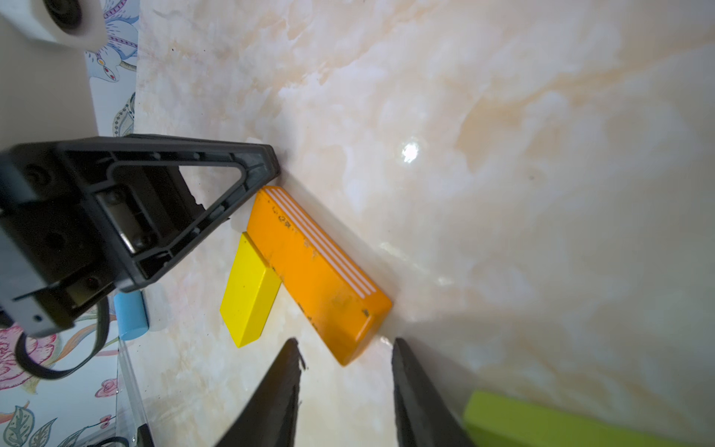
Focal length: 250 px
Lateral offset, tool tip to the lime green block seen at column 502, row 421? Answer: 1.6 inches right
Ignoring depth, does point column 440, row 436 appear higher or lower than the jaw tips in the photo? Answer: Lower
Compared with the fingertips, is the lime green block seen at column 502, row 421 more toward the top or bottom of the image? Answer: Bottom
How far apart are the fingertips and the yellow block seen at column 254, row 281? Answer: Around 2.7 inches
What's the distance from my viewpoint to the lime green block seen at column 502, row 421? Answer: Around 2.7 inches
